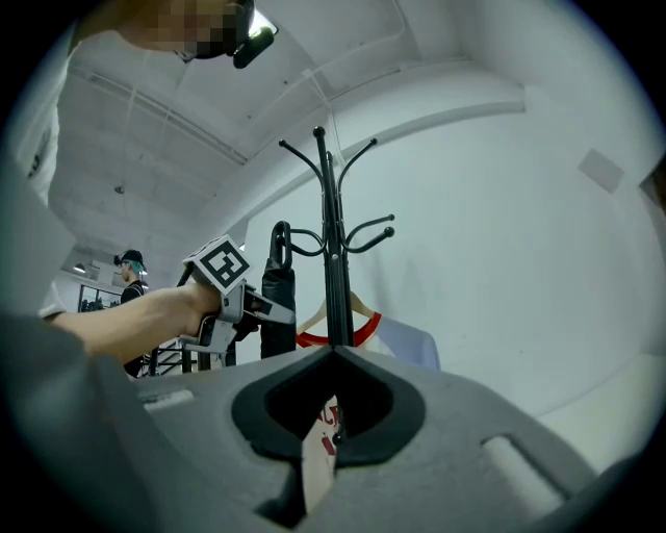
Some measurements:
**Question:** Work out how far pixel column 464, row 322 is from the camera's viewpoint. (Unit: m)
**Answer:** 0.404 m

**Question:** Compute the depth of pixel column 323, row 311 in camera coordinates. (Unit: m)
**Answer:** 0.384 m

**Question:** Give the pixel coordinates of the umbrella. It may not be in the frame, in which case answer can't see it.
**Answer:** column 280, row 299

